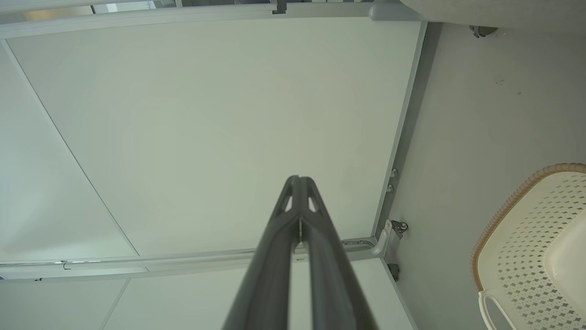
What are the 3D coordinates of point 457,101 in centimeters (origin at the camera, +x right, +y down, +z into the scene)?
(46.0, -17.5, 61.4)

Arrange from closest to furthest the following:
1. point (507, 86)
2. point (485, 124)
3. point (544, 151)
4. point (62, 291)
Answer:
point (544, 151), point (507, 86), point (485, 124), point (62, 291)

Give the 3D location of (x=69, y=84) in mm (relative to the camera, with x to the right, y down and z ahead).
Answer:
(-672, -243, 649)

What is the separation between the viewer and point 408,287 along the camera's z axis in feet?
3.095

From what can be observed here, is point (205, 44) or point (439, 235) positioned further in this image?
point (439, 235)

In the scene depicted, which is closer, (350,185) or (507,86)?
(507,86)

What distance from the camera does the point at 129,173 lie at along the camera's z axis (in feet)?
2.724

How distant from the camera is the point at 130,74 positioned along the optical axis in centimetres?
65.3

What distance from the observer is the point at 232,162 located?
84.0 centimetres

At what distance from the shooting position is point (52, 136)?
0.727 metres

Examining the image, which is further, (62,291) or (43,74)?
(62,291)

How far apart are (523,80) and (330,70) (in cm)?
45.1

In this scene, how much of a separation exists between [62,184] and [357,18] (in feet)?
3.901

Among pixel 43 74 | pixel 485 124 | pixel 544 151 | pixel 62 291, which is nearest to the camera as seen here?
pixel 544 151

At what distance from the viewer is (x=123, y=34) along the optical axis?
598 millimetres

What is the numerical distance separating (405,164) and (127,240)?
1.275m

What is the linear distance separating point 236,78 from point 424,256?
2.978ft

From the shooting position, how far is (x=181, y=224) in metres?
0.991

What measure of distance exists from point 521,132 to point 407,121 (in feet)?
1.414

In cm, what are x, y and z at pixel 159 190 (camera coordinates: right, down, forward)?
(-52.7, 10.3, 88.2)

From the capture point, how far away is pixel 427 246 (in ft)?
2.621

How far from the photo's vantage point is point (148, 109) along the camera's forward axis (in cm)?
71.1

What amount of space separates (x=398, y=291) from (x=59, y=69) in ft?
4.500
